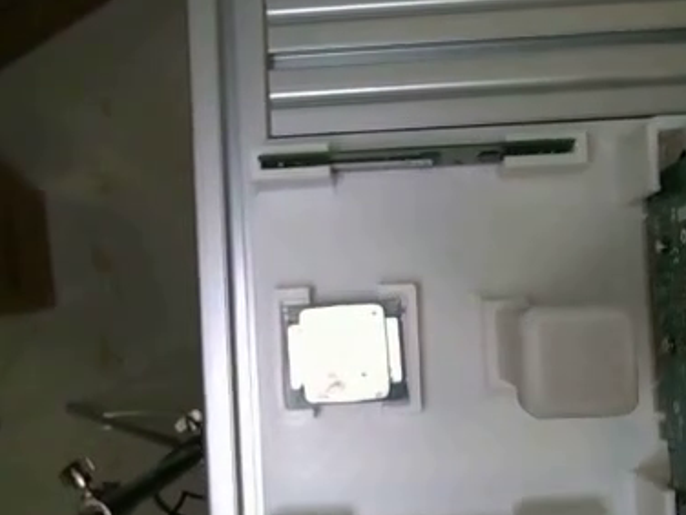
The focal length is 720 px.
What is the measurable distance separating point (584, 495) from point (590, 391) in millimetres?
158

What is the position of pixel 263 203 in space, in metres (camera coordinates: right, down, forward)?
(-0.036, -0.024, 0.334)

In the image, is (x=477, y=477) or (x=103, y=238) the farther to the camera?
(x=103, y=238)

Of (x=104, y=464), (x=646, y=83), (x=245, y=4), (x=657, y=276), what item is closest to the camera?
(x=657, y=276)

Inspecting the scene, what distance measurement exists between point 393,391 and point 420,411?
0.015m

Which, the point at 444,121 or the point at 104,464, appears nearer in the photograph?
the point at 444,121

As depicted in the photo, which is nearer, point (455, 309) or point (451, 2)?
point (455, 309)

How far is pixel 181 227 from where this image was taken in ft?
3.978

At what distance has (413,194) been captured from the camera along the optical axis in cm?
32.8

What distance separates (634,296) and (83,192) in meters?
1.104

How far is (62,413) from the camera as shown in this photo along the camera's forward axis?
121.6cm

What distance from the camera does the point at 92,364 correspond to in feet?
3.993

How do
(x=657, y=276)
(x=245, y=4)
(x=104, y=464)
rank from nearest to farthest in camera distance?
(x=657, y=276), (x=245, y=4), (x=104, y=464)

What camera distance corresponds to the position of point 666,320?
0.952ft

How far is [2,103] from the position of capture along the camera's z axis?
4.225ft

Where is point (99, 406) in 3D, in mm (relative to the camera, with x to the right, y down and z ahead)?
(-409, 251, 1208)

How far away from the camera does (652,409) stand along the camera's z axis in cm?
30.8

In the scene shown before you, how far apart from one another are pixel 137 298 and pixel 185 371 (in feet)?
0.483

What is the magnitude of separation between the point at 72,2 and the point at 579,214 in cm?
114.8

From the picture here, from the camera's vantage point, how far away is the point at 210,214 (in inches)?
13.53

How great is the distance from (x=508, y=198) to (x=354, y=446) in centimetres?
13.1

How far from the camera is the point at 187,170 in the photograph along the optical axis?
1220 millimetres

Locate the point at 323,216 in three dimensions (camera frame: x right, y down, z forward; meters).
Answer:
(-0.008, -0.018, 0.331)
